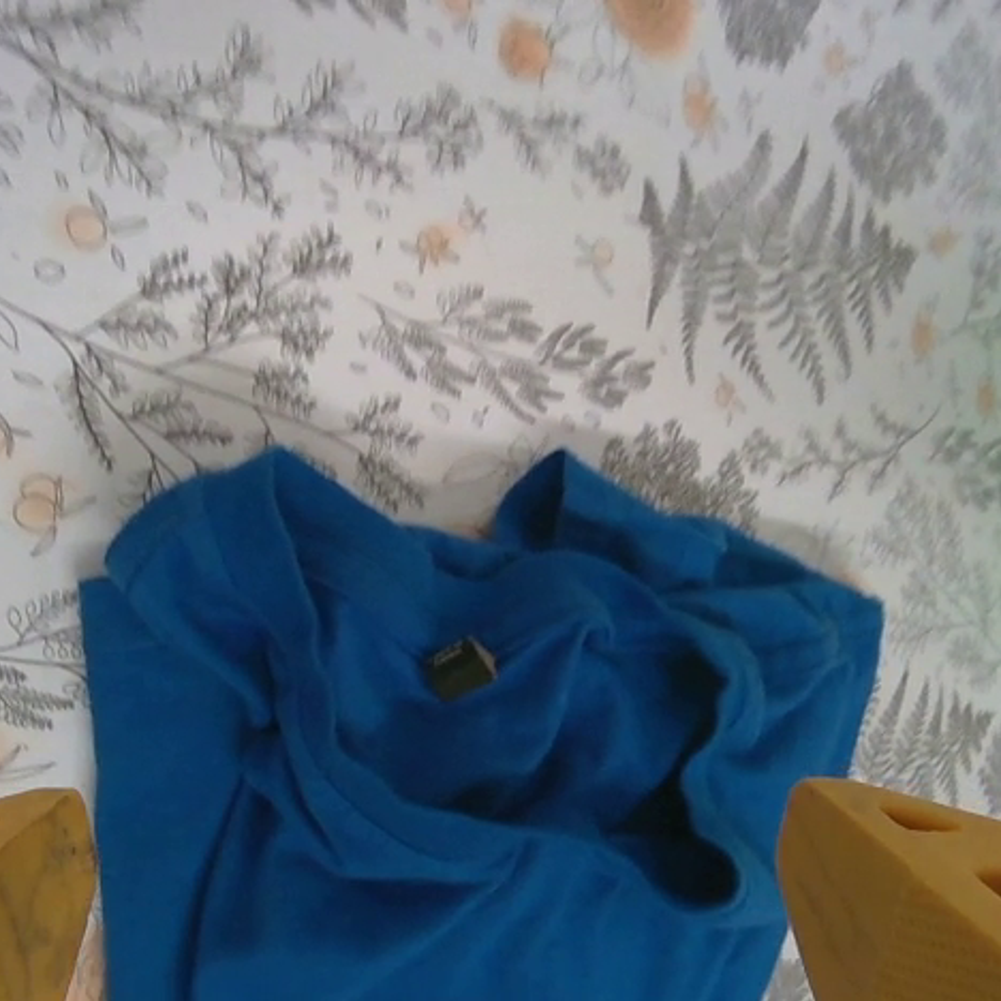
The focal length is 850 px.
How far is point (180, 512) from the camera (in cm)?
18.5
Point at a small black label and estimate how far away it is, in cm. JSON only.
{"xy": [463, 668], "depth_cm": 21.1}
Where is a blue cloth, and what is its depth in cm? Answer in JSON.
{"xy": [339, 845], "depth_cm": 20.5}
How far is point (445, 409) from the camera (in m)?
0.25
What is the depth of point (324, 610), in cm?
19.4
